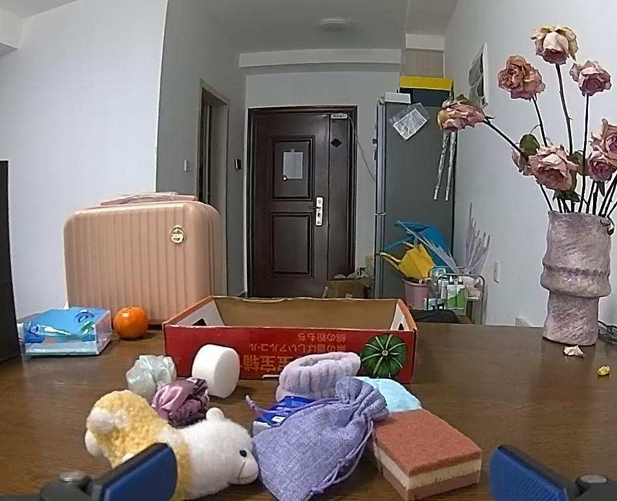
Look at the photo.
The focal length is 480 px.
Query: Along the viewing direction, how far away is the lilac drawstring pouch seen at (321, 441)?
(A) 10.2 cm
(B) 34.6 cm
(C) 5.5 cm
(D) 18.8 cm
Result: (B) 34.6 cm
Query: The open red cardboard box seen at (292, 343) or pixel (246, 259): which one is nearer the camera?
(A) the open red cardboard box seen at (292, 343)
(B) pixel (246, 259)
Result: (A) the open red cardboard box seen at (292, 343)
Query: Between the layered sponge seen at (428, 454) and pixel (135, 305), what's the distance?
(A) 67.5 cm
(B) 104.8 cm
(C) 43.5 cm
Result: (A) 67.5 cm
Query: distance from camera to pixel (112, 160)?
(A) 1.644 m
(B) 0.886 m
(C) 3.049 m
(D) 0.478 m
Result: (C) 3.049 m
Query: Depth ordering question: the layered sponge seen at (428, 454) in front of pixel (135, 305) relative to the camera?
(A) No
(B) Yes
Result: (B) Yes
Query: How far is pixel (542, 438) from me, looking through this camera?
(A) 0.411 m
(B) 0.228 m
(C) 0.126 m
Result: (A) 0.411 m
